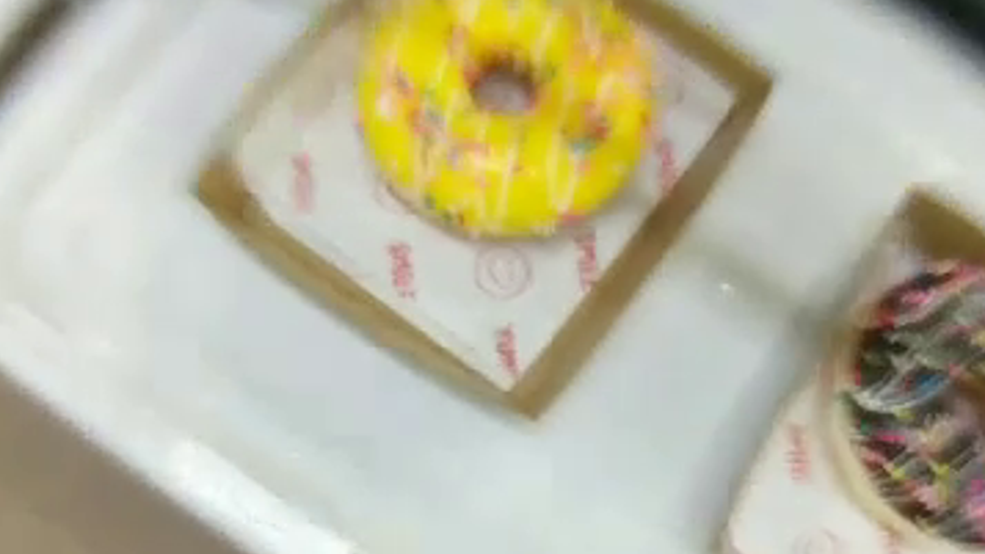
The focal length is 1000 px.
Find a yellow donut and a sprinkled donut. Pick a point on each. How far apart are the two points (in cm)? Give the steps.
Yellow donut: pixel (525, 169), depth ≈ 29.6 cm
Sprinkled donut: pixel (958, 417), depth ≈ 29.2 cm
Difference across the image ≈ 15.3 cm
Depth difference = 29.6 − 29.2 = 0.4 cm
Total distance = √(difference across the image² + depth difference²) = √(15.3² + 0.4²) = 15.3 cm
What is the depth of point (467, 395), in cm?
31.3
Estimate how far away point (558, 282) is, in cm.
32.0
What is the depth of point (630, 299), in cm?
30.8
